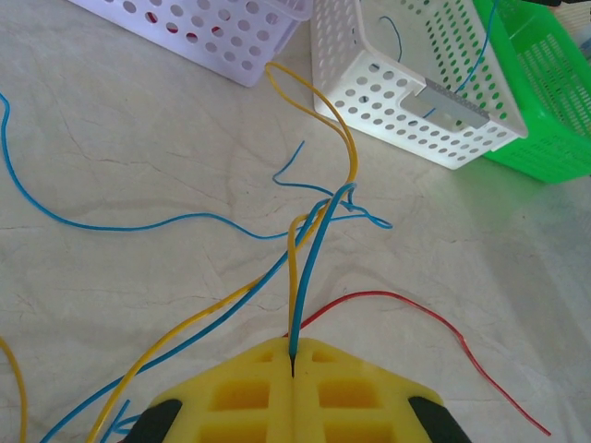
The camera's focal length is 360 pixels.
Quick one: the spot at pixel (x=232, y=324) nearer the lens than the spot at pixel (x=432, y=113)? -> yes
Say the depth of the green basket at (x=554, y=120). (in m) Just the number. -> 0.374
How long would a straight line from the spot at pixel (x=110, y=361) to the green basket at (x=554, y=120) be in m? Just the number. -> 0.449
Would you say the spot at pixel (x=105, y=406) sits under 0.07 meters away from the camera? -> no
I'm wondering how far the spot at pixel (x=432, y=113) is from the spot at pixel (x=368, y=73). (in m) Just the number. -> 0.082
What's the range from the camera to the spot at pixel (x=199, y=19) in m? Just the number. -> 0.255
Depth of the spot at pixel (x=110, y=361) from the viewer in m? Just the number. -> 0.176
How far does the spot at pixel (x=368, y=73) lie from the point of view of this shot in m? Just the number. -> 0.288
